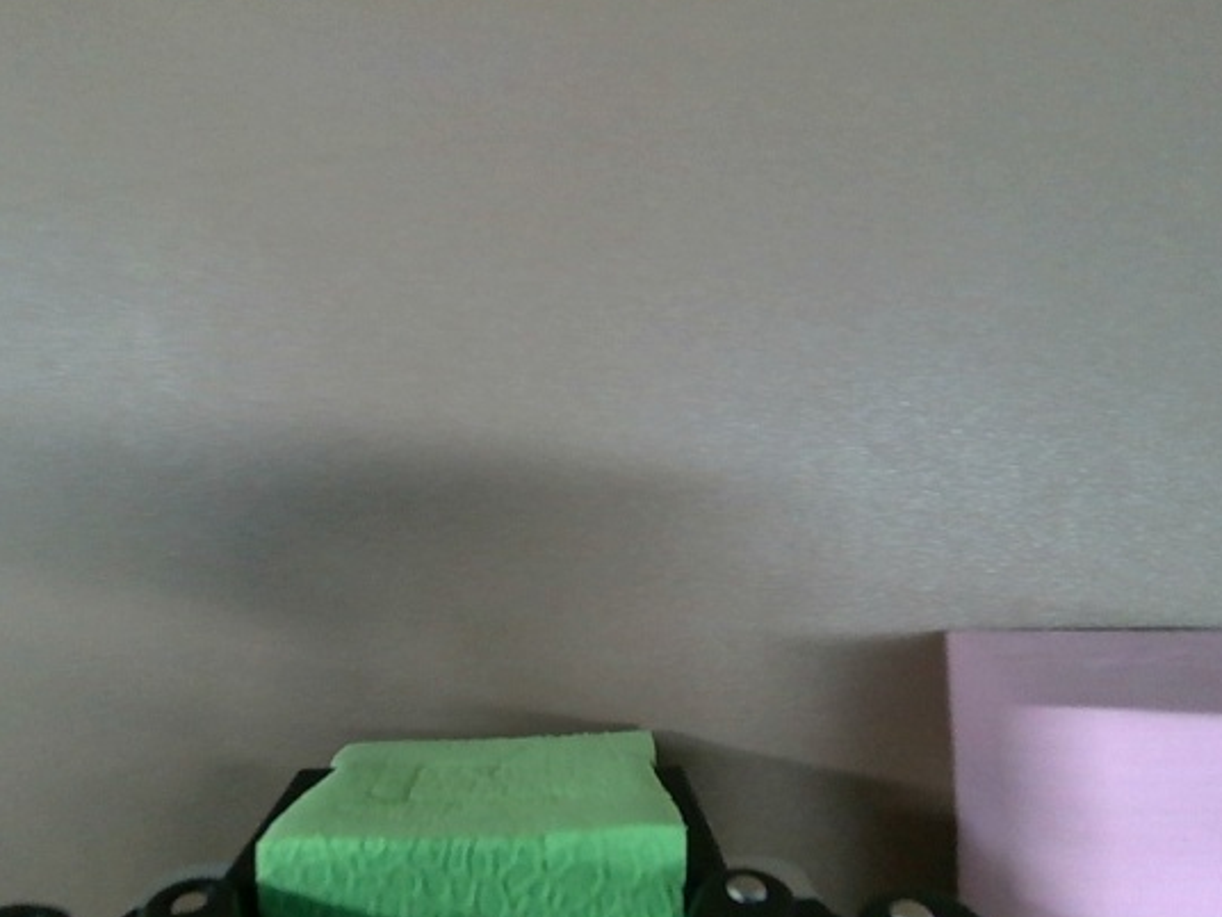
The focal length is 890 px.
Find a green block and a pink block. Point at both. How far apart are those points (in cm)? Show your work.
Green block: pixel (466, 881), depth: about 11.6 cm
Pink block: pixel (1115, 751), depth: about 11.0 cm
Offset across the image: about 8.4 cm
Depth offset = 11.6 - 11.0 = 0.6 cm
Straight-line distance = sqrt(offset across the image^2 + depth offset^2) = sqrt(8.4^2 + 0.6^2) = 8.4 cm
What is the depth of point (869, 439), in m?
0.17
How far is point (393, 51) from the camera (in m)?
0.19
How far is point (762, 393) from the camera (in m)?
0.18
